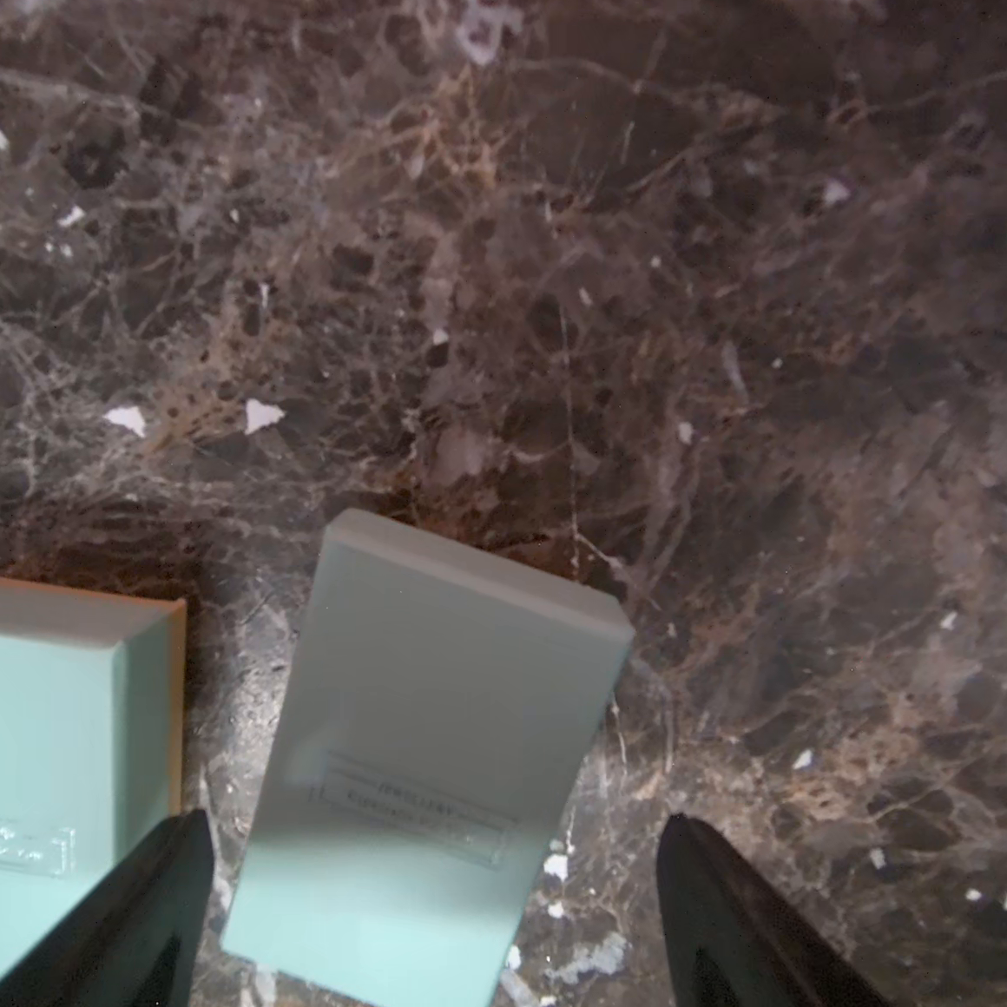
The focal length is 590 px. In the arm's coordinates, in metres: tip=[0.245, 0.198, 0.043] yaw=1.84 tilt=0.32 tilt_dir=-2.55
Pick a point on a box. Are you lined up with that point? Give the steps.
Box: at (459, 658)
Spot straight below the gripper: (436, 822)
Error right in the picture ≈ 0.003 m
Error up in the picture ≈ 0.027 m
Picture right, in the arm's axes = (cos(yaw), sin(yaw)) = (cos(1.84), sin(1.84)) = (-0.266, 0.964)
Picture up, in the arm's axes = (-sin(yaw), cos(yaw)) = (-0.964, -0.266)
Move = error right × picture right + error up × picture up = 0.003 × (-0.266, 0.964) + 0.027 × (-0.964, -0.266) = (-0.027, -0.004) m
Target = tip + move = (0.245, 0.198) + (-0.027, -0.004) = (0.218, 0.194) m
Length of the move = √((-0.027)² + (-0.004)²) = 0.027 m
Lined up (within 0.02 m)? 0.027 ≥ 0.02, so no
